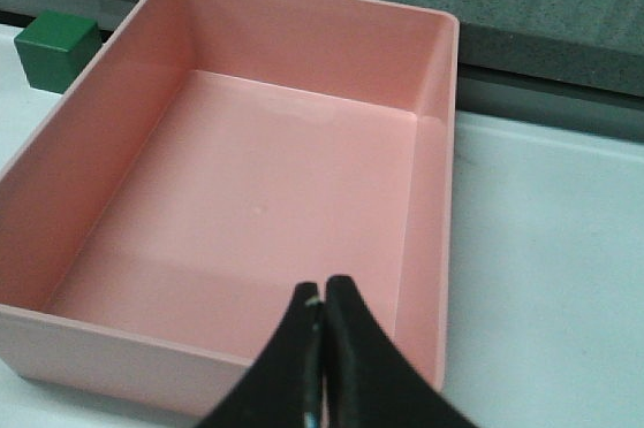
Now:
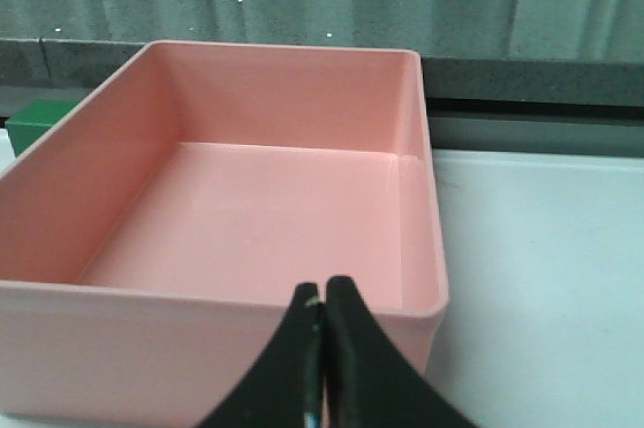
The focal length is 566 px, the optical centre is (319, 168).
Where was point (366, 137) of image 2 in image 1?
[388, 93]
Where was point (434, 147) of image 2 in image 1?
[457, 112]
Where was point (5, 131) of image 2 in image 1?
[11, 33]
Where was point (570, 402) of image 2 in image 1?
[538, 422]
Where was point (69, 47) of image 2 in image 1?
out of view
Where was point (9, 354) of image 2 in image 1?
[28, 347]
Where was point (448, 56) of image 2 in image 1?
[489, 24]
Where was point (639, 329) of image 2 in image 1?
[617, 352]
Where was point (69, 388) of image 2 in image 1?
[83, 374]
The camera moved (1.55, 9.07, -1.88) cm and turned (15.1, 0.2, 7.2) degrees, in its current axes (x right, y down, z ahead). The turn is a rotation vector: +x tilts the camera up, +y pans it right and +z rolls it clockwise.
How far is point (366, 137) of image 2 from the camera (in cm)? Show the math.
Match in image 1: (388, 93)
Lens distortion: small
With the camera's turn undone = (388, 93) rotated by (-15.1, -0.2, -7.2) degrees = (385, 235)
Disparity in y = 235 - 137 = 98 px
Pixels from centre = 235 - 168 = 67 px
Depth = (focal length × move down - pixels from centre × move ahead) / disparity = (566 × 9.07 - 67 × (-1.88)) / 98 = (5133.62 - (-125.96)) / 98 = 5259.58 / 98 = 53.7 cm
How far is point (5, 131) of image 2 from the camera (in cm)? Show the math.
Match in image 1: (11, 33)
Lens distortion: small
With the camera's turn undone = (11, 33) rotated by (-15.1, -0.2, -7.2) degrees = (9, 223)
Disparity in y = 223 - 131 = 92 px
Pixels from centre = 223 - 168 = 55 px
Depth = (focal length × move down - pixels from centre × move ahead) / disparity = (566 × 9.07 - 55 × (-1.88)) / 92 = (5133.62 - (-103.4)) / 92 = 5237.02 / 92 = 56.9 cm
